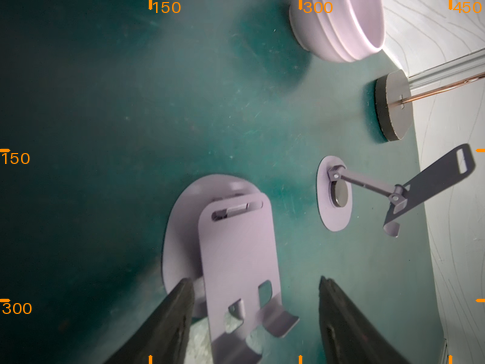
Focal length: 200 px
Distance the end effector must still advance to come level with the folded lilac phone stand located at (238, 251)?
2.9 centimetres along the approach axis.
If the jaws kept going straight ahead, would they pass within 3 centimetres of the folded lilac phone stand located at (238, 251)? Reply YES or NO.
YES
